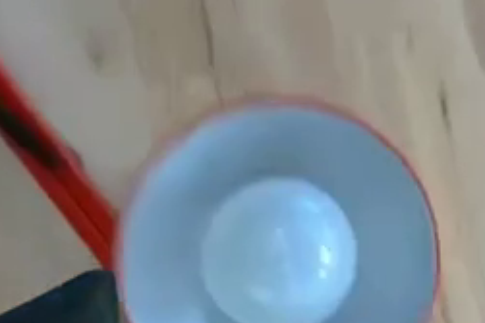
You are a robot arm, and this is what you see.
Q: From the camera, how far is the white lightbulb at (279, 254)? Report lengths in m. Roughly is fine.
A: Roughly 0.23 metres
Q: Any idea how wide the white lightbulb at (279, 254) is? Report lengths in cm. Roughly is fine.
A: Roughly 6 centimetres
